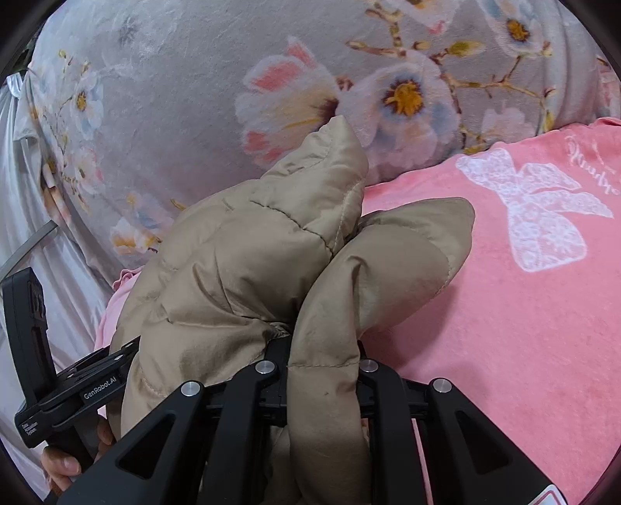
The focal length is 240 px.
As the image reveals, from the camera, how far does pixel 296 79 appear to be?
0.870 ft

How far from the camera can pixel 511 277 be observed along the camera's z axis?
0.176 metres

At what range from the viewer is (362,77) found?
0.263 meters

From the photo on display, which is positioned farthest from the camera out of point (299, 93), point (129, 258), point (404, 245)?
point (129, 258)

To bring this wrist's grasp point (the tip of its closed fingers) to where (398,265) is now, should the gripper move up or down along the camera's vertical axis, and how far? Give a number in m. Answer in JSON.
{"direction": "up", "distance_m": 0.034}

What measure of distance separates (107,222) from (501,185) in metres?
0.904

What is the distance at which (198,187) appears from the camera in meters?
0.419

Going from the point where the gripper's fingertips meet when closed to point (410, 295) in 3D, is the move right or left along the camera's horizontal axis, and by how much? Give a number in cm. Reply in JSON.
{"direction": "right", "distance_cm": 4.2}

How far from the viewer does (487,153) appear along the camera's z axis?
0.311 metres

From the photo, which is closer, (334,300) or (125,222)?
(334,300)

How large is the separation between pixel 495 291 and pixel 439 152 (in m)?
0.302

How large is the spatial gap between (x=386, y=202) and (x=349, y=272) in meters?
0.306

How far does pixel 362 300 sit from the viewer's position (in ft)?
0.309

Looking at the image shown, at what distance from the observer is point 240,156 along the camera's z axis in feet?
1.189

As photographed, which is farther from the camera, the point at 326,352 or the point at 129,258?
the point at 129,258

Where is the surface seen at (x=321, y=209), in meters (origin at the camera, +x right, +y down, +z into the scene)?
(0.004, -0.025, 0.116)

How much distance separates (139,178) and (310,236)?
507 millimetres

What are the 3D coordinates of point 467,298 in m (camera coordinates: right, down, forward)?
(0.147, 0.036, 0.192)

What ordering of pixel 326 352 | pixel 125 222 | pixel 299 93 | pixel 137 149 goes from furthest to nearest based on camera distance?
pixel 125 222, pixel 137 149, pixel 299 93, pixel 326 352

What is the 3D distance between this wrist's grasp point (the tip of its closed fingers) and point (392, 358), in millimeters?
105

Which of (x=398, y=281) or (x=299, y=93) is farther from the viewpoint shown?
(x=299, y=93)

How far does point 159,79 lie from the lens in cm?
24.5

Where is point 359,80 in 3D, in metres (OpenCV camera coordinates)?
(0.067, -0.254, 0.266)

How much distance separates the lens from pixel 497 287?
0.591 feet

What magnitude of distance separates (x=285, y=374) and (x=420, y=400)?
4.9cm

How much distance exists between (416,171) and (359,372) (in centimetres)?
41.2

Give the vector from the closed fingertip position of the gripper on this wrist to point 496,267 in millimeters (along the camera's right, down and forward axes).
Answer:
(190, -30, 65)
